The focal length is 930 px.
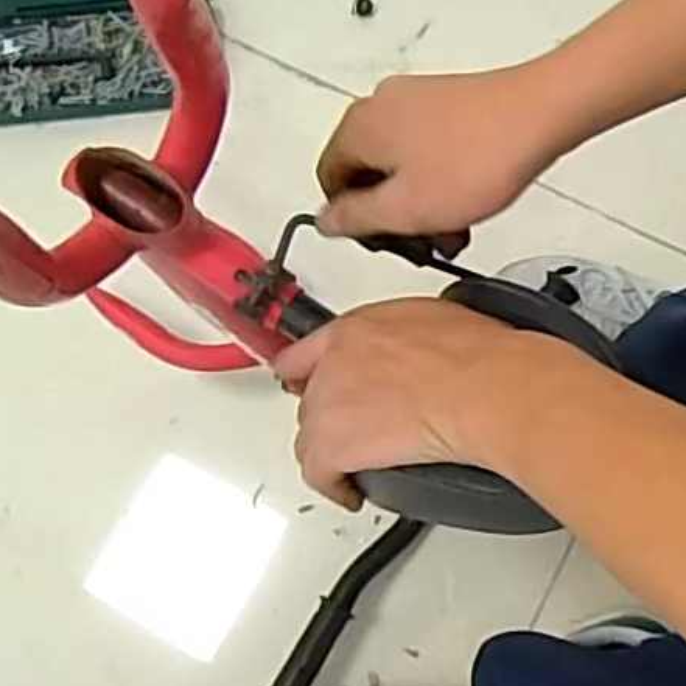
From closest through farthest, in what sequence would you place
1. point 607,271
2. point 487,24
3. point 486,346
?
point 486,346, point 607,271, point 487,24

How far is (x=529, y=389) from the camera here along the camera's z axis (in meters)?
0.326

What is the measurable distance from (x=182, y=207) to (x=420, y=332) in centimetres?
13.8

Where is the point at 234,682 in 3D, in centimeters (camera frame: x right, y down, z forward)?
(-8.5, 27.2, 78.7)

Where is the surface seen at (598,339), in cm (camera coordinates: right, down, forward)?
(10.7, -0.1, 38.1)

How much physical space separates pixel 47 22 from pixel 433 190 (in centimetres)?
73.2

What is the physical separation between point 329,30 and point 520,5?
200 millimetres

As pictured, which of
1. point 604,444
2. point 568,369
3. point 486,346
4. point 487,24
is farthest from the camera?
point 487,24

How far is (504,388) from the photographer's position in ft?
1.107

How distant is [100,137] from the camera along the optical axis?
0.949m

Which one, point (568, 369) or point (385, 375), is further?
point (385, 375)

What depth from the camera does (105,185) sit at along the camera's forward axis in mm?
460

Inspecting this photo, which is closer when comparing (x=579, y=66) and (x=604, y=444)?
(x=604, y=444)

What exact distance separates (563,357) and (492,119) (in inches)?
3.80

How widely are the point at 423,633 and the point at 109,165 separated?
0.491m

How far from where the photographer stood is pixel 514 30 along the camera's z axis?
0.906 metres

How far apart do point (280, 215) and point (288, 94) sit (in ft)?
0.493

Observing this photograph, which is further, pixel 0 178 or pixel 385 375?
pixel 0 178

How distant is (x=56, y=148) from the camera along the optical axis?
0.948 m

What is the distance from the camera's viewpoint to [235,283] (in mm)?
451

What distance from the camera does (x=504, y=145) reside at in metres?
0.350

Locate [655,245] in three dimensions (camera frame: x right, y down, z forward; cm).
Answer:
(29.8, -9.3, 85.2)

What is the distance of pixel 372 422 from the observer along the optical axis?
37.7cm
